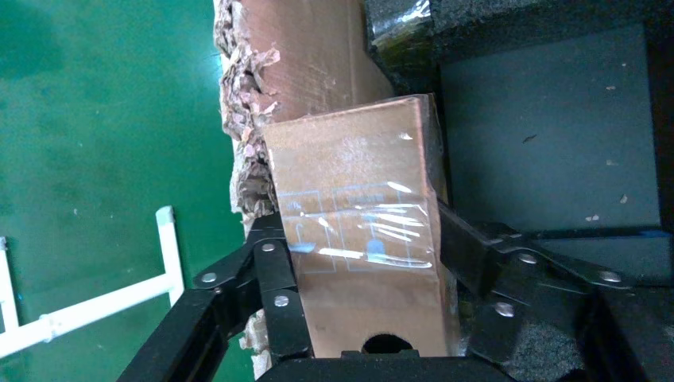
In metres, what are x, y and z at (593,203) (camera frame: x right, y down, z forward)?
(0.246, 0.008, 0.330)

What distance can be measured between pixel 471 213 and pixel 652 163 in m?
0.16

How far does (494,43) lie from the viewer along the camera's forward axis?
318 millimetres

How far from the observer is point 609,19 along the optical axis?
0.29m

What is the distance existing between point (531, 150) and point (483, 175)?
0.05 metres

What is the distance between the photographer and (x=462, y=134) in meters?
0.36

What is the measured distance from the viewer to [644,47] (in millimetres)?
305

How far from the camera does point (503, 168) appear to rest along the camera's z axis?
1.157 ft

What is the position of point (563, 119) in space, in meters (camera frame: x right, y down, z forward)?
(0.218, -0.073, 0.330)

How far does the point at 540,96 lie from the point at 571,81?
0.091ft

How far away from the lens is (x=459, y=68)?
14.04 inches

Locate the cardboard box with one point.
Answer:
(358, 223)

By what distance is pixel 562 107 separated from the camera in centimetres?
32.9

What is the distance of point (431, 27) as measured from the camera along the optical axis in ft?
0.92

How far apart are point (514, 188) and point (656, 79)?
0.15 m
